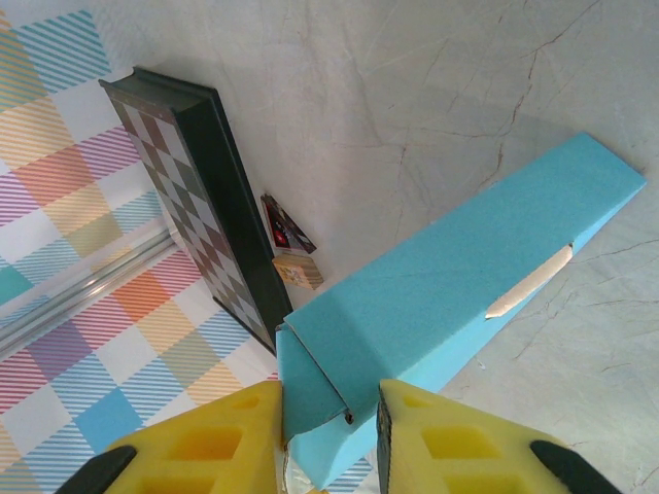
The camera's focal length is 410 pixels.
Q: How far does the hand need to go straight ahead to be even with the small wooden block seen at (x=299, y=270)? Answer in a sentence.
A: The axial distance from the jaws to the small wooden block seen at (x=299, y=270) is 10.7in.
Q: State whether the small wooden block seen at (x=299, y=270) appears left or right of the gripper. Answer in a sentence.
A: To line up with the small wooden block seen at (x=299, y=270), the gripper must shift left.
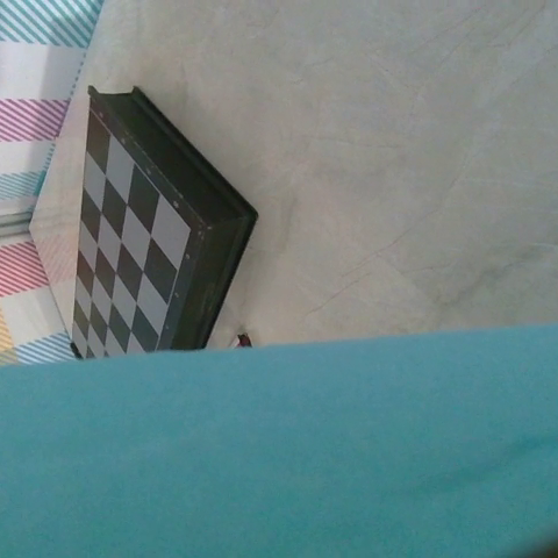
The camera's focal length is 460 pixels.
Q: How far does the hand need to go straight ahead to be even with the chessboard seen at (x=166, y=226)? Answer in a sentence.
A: The axial distance from the jaws to the chessboard seen at (x=166, y=226) is 9.7in.
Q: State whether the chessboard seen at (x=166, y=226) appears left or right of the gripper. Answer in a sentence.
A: To line up with the chessboard seen at (x=166, y=226), the gripper must shift left.
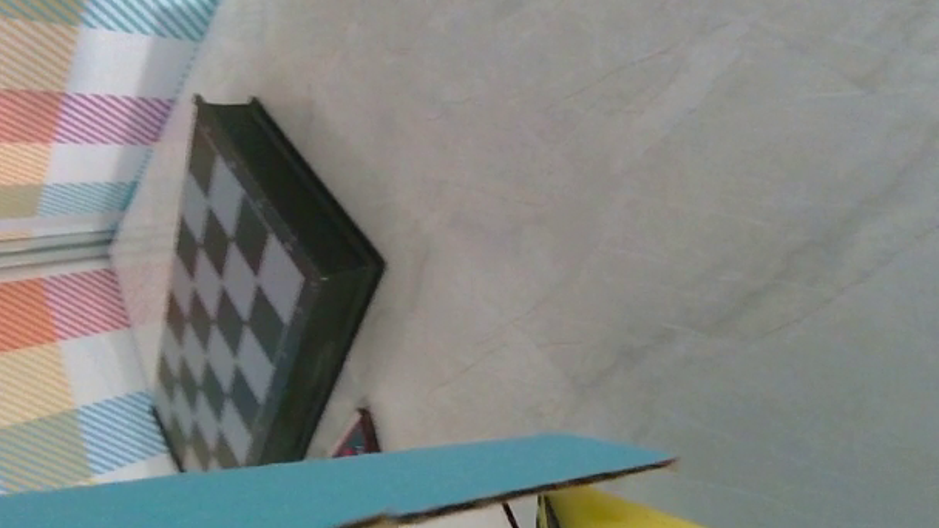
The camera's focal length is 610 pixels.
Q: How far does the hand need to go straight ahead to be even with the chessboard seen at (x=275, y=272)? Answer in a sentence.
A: The axial distance from the jaws to the chessboard seen at (x=275, y=272) is 10.2in.
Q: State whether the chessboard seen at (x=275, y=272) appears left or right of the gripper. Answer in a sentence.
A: To line up with the chessboard seen at (x=275, y=272), the gripper must shift left.
